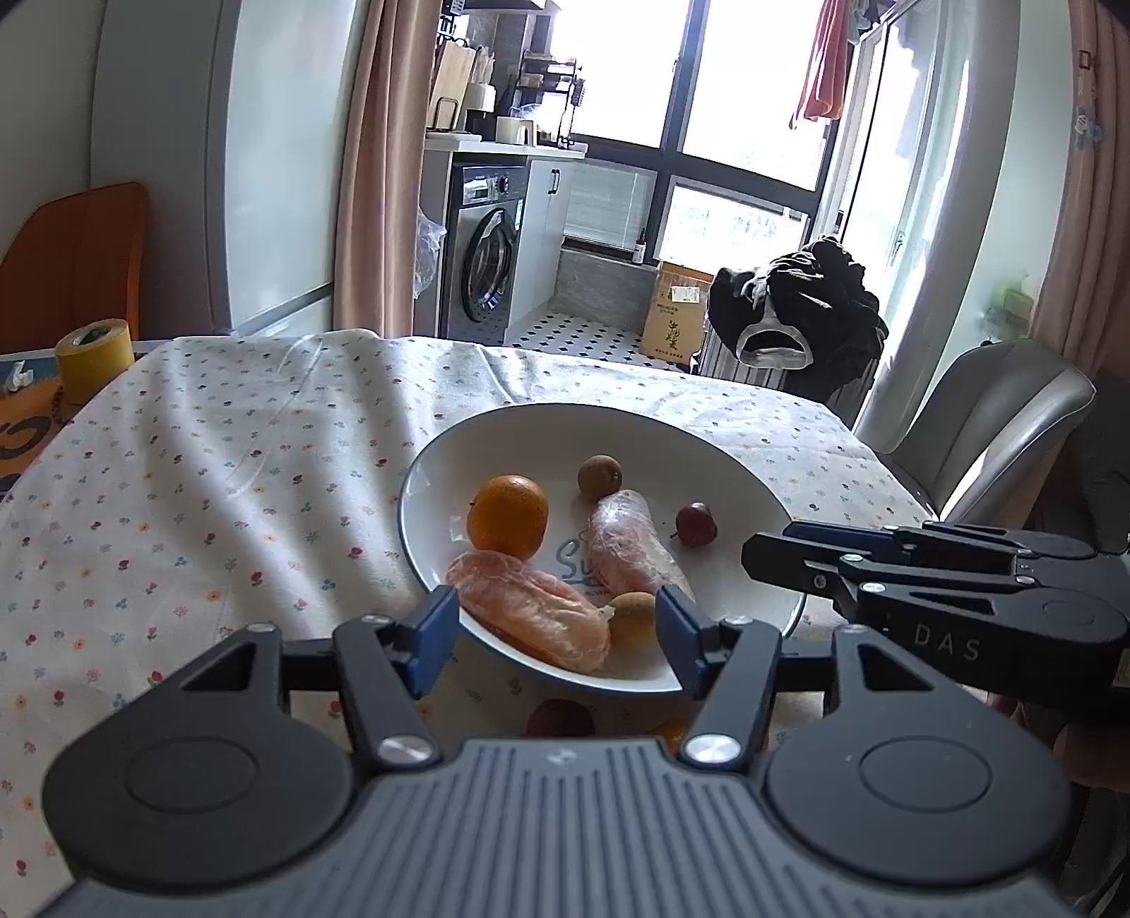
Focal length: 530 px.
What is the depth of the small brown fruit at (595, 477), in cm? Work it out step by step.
Actual size ≈ 2.7 cm
Opposite edges: (578, 486), (620, 466)
Size in pixels = √((620 − 578)² + (486 − 466)²) = 47 px
Depth = focal length × actual size ÷ size in pixels = 530 × 2.7 ÷ 47 = 30.4 cm
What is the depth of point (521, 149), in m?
1.66
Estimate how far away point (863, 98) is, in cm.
149.2
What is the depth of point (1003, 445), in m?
0.73
